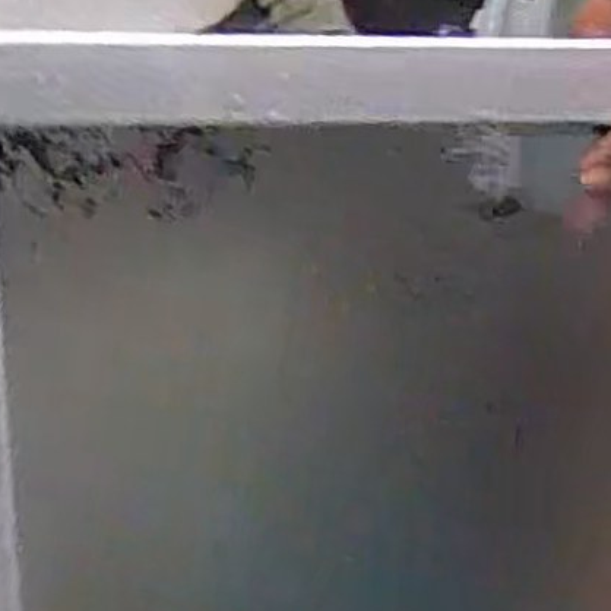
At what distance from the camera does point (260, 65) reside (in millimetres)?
332

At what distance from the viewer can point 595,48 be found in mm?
351

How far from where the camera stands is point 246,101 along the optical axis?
0.34m

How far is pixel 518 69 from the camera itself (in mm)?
349

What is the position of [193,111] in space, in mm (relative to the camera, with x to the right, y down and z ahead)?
(-36, -63, 339)

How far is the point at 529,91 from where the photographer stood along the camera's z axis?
35.2 cm

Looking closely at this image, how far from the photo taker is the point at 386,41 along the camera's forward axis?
13.38 inches

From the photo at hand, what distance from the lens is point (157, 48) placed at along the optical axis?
321mm

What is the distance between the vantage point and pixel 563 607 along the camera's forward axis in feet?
2.01

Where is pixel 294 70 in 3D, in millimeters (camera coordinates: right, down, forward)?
(-3, -75, 335)

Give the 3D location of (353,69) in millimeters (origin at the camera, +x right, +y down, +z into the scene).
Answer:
(16, -77, 339)

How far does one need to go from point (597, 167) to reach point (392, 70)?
89 mm

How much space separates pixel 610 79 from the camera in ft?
1.16
